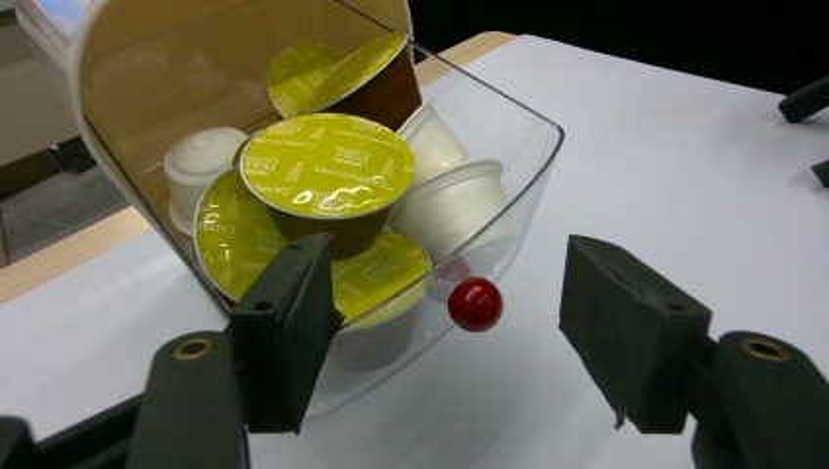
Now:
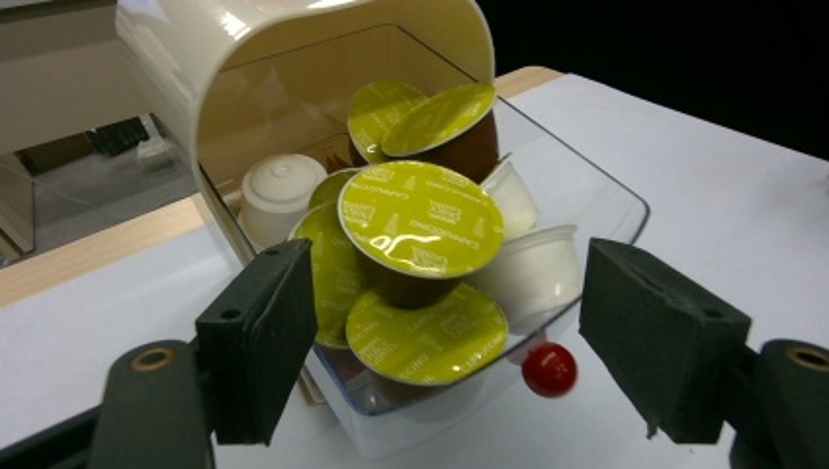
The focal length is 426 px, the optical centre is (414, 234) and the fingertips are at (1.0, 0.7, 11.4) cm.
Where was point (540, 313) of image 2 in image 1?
[466, 251]
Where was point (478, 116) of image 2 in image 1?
[387, 60]
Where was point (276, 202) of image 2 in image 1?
[198, 174]
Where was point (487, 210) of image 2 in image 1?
[398, 151]
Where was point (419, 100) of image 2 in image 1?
[341, 60]
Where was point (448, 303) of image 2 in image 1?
[372, 252]
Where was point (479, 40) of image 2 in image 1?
out of view
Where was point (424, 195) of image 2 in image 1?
[332, 143]
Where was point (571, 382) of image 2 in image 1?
[496, 313]
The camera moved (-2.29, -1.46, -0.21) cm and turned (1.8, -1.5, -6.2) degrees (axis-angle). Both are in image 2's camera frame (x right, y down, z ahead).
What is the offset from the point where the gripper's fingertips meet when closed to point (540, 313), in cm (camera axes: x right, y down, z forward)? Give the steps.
Match in image 1: (466, 251)
Lens distortion: small
Without the rotation = (466, 251) rotated by (-1.8, 1.5, 6.2) degrees = (475, 271)
Shift in x = 475 − 540 = -65 px
Pixels from centre = 475 − 414 = 61 px
Depth = (focal length × move right − pixels from centre × move ahead) ÷ shift = (426 × (-2.29) − 61 × (-0.21)) ÷ (-65) = (-975.54 − (-12.81)) ÷ (-65) = -962.73 ÷ (-65) = 14.8 cm
Right of the camera = (x − centre x) × depth ÷ focal length = (540 − 414) × 14.8 ÷ 426 = 4.4 cm
Down from the camera = (y − centre y) × depth ÷ focal length = (313 − 234) × 14.8 ÷ 426 = 2.7 cm
From the fingertips = (right, down, depth) − fingertips = (4.4, 2.7, 14.8) − (1.0, 0.7, 11.4) = (3.4, 2.0, 3.4) cm
Is that point where the fingertips would close? no
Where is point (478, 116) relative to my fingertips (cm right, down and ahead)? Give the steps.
Match in image 1: (387, 60)
Lens distortion: small
Without the rotation = (387, 60) rotated by (-1.8, 1.5, 6.2) degrees = (416, 74)
Shift in x = 416 − 478 = -62 px
Pixels from centre = 416 − 414 = 2 px
Depth = (focal length × move right − pixels from centre × move ahead) ÷ shift = (426 × (-2.29) − 2 × (-0.21)) ÷ (-62) = (-975.54 − (-0.42)) ÷ (-62) = -975.12 ÷ (-62) = 15.7 cm
Right of the camera = (x − centre x) × depth ÷ focal length = (478 − 414) × 15.7 ÷ 426 = 2.4 cm
Down from the camera = (y − centre y) × depth ÷ focal length = (116 − 234) × 15.7 ÷ 426 = -4.3 cm
From the fingertips = (right, down, depth) − fingertips = (2.4, -4.3, 15.7) − (1.0, 0.7, 11.4) = (1.4, -5.0, 4.3) cm
Is that point where the fingertips would close? no
